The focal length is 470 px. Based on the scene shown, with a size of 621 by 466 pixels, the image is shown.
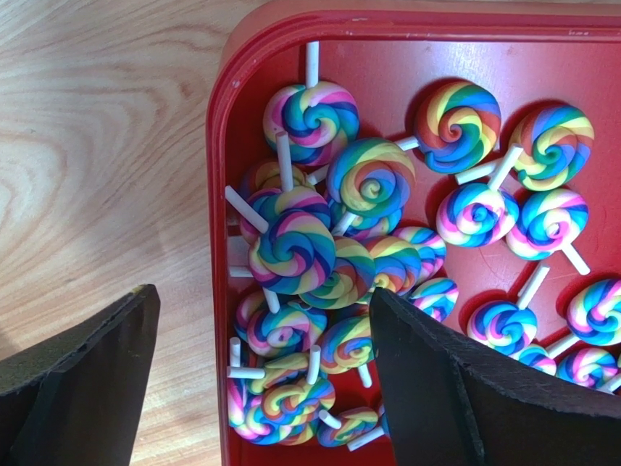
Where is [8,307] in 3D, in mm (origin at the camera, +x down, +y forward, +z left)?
(28, 165, 113)

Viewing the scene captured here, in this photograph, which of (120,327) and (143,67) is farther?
(143,67)

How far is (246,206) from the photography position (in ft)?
0.45

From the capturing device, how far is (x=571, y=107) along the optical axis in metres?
0.15

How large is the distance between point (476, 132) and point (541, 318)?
0.09 meters

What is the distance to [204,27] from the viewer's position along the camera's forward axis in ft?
0.42

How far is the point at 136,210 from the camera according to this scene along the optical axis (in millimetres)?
153

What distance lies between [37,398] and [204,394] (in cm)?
13.9

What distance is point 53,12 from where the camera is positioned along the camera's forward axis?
0.399ft

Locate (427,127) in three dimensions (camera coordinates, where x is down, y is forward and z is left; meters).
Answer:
(-0.031, 0.143, -0.034)

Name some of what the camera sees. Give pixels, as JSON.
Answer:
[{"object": "red tray", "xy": [214, 192]}]

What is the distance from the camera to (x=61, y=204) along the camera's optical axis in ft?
0.49

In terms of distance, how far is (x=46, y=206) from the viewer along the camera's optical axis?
148mm

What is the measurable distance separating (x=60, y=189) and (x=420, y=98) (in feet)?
0.38

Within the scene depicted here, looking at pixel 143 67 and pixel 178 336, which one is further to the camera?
pixel 178 336

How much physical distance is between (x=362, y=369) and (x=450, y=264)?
0.06 metres

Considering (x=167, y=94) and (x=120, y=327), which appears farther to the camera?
(x=167, y=94)

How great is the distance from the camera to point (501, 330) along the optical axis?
0.607 ft
